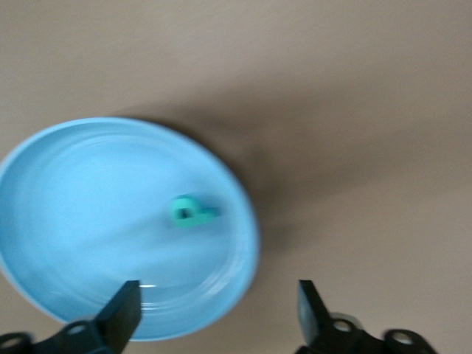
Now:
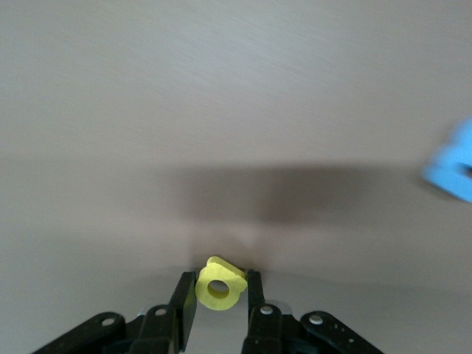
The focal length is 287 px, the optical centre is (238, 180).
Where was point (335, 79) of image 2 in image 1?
out of view
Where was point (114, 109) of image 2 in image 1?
[445, 157]
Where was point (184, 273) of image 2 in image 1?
on the gripper
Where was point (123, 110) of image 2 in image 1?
[452, 156]
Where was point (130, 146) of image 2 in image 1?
[456, 176]
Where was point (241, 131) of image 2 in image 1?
out of view
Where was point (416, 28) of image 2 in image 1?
out of view
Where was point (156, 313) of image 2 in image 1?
on the gripper
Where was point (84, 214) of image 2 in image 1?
[423, 228]
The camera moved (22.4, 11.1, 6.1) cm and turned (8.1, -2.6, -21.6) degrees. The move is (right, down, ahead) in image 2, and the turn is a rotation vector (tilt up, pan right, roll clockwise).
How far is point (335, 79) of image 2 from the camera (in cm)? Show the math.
Same point in image 1: out of view, so can't triangulate
Estimated depth ~ 13.2 cm
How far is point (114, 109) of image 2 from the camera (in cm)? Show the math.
Same point in image 1: (445, 157)
Lens distortion: small
With the camera's turn undone = (445, 157) rotated by (-8.1, 2.6, 21.6) degrees = (455, 281)
Shift in x = 455 - 114 = 341 px
Pixels from centre = 455 - 238 = 217 px
Depth = (focal length * move right - pixels from centre * move ahead) / shift = (287 * 22.4 - 217 * 6.1) / 341 = (6428.8 - 1323.7) / 341 = 5105.1 / 341 = 15.0 cm
